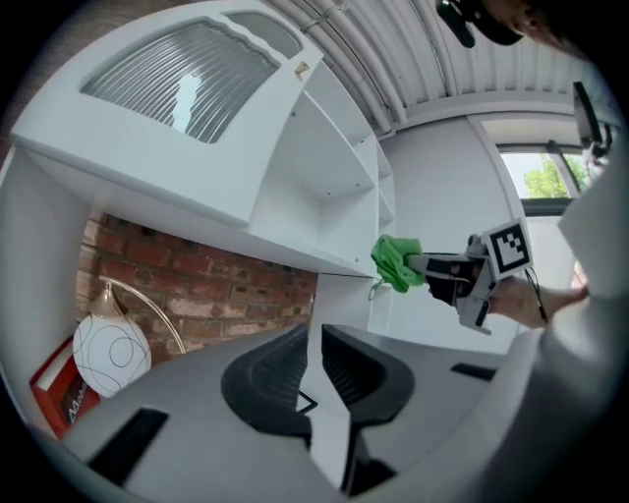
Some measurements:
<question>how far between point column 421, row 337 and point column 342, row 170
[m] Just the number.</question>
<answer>1.052</answer>
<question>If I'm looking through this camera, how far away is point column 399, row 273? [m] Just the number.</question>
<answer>0.222</answer>
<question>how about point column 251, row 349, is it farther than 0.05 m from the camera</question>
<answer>yes</answer>
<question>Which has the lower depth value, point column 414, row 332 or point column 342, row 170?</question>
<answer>point column 342, row 170</answer>
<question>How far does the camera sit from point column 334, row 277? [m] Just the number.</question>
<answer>0.539</answer>
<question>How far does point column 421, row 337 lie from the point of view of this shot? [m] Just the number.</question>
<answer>0.746</answer>
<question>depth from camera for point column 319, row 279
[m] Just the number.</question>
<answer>0.581</answer>
